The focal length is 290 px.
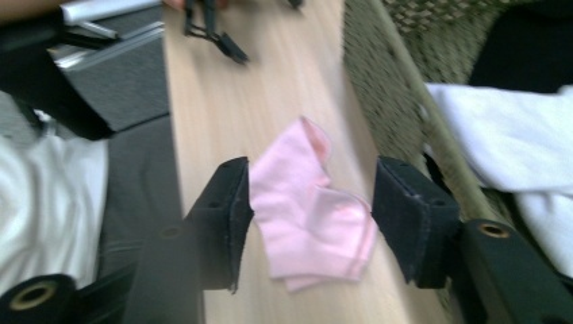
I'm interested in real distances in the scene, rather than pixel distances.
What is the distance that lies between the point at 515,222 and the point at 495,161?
5.4cm

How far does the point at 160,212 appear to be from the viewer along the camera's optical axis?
38.3cm

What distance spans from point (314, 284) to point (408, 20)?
257 mm

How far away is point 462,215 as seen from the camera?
14.3cm

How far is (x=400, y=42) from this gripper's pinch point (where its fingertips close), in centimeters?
11.0

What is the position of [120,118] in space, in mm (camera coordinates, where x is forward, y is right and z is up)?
(1199, -677, 179)

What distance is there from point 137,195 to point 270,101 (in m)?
0.22

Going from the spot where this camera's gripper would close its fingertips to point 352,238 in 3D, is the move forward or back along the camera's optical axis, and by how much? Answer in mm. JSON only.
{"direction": "forward", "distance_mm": 136}

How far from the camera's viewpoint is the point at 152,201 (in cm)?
38.2

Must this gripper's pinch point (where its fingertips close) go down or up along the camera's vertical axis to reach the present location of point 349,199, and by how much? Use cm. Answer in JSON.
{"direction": "down", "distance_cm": 2.7}

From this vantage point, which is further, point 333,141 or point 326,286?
point 333,141

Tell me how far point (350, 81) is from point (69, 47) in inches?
64.12

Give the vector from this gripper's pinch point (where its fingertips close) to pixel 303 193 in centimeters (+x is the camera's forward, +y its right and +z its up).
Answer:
(15.7, 0.7, -2.3)

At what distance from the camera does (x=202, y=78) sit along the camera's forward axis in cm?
33.8

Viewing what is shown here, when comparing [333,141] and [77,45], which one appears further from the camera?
[77,45]

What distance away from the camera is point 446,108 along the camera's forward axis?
22.6 centimetres

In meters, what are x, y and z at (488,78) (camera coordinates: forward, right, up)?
(0.263, 0.183, 0.075)

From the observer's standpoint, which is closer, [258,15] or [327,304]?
[327,304]

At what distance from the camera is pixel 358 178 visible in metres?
0.27

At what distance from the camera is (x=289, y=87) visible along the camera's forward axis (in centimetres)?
31.3

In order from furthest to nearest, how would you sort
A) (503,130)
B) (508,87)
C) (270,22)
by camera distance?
1. (270,22)
2. (508,87)
3. (503,130)

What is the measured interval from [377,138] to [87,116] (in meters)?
0.50

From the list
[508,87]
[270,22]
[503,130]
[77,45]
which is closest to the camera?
[503,130]

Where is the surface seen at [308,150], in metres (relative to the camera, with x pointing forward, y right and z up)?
(0.283, 0.022, 0.011)

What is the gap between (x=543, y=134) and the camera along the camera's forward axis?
0.21 metres

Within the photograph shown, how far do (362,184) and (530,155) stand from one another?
12.3 centimetres

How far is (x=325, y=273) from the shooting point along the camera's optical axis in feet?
0.80
